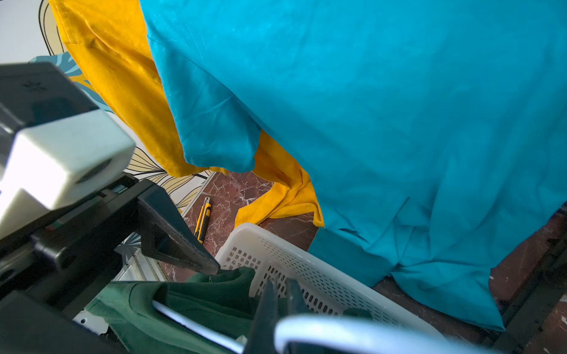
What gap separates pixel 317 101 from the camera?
210 mm

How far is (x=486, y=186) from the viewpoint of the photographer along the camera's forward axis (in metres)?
0.224

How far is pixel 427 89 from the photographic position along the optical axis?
0.583 ft

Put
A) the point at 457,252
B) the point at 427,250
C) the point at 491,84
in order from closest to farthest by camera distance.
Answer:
the point at 491,84 → the point at 457,252 → the point at 427,250

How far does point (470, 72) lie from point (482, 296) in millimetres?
265

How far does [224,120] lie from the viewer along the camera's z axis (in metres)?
0.263

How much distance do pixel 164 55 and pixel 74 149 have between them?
171mm

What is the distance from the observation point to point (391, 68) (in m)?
0.169

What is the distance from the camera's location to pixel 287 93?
0.212 meters

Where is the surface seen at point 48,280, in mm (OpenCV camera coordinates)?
(-141, 58, 121)

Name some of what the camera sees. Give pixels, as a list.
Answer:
- thin light-blue wire hanger [356, 329]

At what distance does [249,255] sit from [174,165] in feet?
0.706

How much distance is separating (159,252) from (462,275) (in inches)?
14.65

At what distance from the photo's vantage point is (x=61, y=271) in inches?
4.48

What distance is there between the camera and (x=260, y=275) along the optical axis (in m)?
0.430

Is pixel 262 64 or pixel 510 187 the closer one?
pixel 262 64

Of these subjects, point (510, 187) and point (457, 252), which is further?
point (457, 252)

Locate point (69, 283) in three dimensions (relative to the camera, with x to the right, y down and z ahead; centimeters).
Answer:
(-13.9, 6.4, 13.0)
